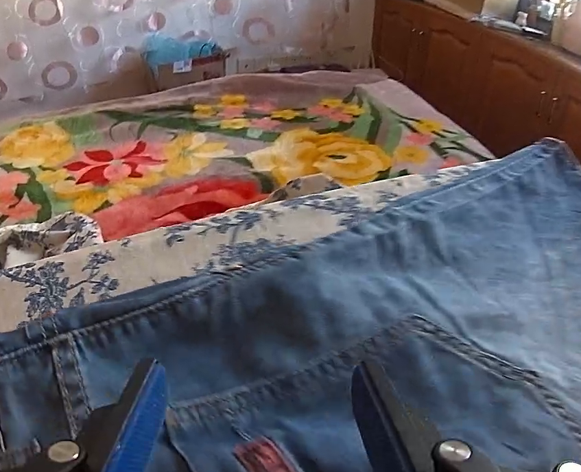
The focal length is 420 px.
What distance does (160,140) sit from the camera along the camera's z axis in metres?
0.980

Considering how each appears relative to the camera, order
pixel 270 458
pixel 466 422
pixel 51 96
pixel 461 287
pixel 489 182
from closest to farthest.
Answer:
pixel 270 458 < pixel 466 422 < pixel 461 287 < pixel 489 182 < pixel 51 96

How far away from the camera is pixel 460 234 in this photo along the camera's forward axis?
0.902ft

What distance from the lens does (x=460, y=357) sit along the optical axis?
19.3 centimetres

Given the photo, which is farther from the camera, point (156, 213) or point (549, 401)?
point (156, 213)

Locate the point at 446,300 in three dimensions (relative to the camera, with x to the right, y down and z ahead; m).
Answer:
(0.087, 0.035, 0.223)

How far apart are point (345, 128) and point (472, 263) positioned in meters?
0.864

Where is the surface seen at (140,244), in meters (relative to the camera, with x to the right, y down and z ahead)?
(-0.105, 0.005, 0.283)

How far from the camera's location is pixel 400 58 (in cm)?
194.2

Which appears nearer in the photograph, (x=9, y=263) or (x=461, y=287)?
(x=461, y=287)

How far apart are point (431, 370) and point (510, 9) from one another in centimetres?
182.0

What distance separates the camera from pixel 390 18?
190.5cm

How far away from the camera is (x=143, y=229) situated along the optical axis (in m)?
0.706

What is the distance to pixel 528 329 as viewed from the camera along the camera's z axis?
218 millimetres

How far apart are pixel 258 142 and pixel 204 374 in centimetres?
85.8

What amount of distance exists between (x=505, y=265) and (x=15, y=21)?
74.55 inches

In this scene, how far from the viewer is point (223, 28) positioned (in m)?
1.751

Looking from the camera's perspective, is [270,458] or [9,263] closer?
[270,458]

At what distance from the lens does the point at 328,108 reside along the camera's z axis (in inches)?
45.73

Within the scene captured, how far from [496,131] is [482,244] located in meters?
1.482

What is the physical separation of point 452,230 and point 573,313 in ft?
0.341

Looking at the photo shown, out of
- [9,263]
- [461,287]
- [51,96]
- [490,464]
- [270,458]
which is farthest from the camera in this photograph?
[51,96]

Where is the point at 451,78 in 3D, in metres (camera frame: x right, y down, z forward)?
(0.710, -0.695, 1.675)
